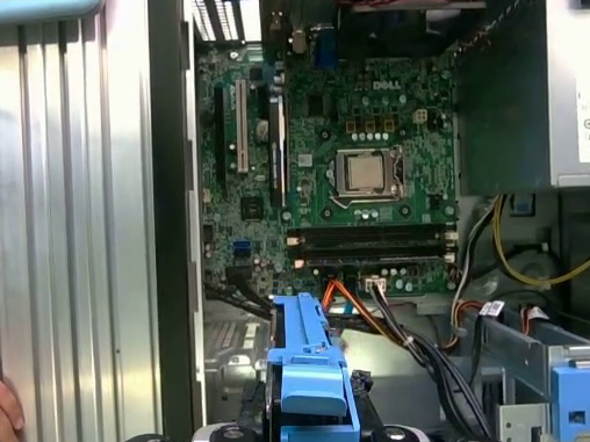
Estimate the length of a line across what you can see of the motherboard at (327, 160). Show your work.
Physical size ≈ 20.3 cm
Edge pixels: (325, 64), (331, 276)
Size in pixels = √((331 − 325)² + (276 − 64)²) = 212 px
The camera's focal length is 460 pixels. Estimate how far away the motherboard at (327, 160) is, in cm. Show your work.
Distance from the camera = focal length × physical size ÷ size in pixels = 460 × 20.3 ÷ 212 = 44.0 cm
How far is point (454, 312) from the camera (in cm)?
42.6
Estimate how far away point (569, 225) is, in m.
0.437
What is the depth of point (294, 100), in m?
0.440
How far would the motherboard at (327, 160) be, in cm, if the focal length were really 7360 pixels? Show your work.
Distance from the camera = focal length × physical size ÷ size in pixels = 7360 × 20.3 ÷ 212 = 704.8 cm
